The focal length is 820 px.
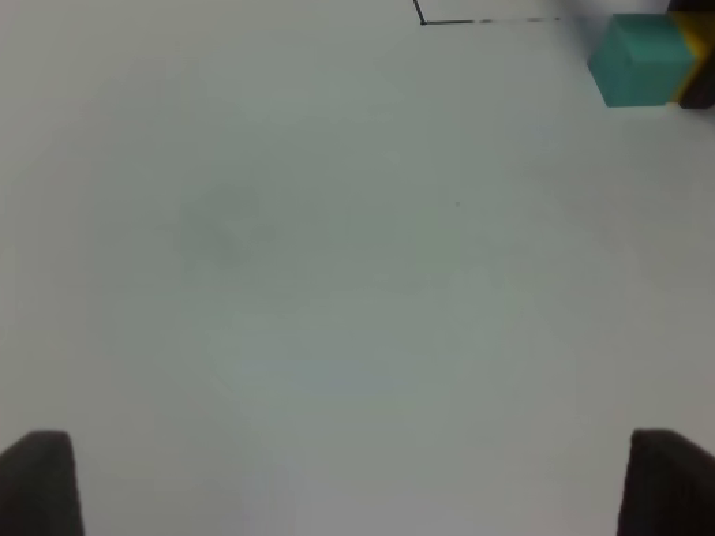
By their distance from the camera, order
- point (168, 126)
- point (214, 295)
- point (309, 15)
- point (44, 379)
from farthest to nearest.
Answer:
point (309, 15), point (168, 126), point (214, 295), point (44, 379)

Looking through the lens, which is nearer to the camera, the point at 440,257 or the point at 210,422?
the point at 210,422

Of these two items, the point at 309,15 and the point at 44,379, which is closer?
the point at 44,379

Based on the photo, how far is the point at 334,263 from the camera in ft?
1.264

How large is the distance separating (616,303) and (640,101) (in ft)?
0.457

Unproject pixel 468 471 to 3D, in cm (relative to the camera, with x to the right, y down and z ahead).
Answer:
(4.5, 8.2, 33.8)

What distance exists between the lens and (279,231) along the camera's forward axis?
0.391m

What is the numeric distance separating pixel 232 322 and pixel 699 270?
0.761ft

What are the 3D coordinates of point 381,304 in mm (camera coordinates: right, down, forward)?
(11, 17, 376)

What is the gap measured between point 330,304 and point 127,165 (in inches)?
4.81

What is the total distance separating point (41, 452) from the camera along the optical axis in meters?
0.109

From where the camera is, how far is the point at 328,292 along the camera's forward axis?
376 millimetres

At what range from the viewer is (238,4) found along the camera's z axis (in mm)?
472

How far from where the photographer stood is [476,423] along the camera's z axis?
0.351 m

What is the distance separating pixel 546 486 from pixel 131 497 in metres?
0.164

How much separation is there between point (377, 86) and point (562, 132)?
0.104m

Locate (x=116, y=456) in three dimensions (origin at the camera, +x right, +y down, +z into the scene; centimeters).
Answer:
(-9.2, 7.2, 31.8)

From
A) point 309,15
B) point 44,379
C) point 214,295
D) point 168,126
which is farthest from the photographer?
point 309,15

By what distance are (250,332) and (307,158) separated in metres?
0.105

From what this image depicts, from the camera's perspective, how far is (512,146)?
0.444 metres

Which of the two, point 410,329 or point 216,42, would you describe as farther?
point 216,42

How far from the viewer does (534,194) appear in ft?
1.404

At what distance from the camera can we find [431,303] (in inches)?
15.00
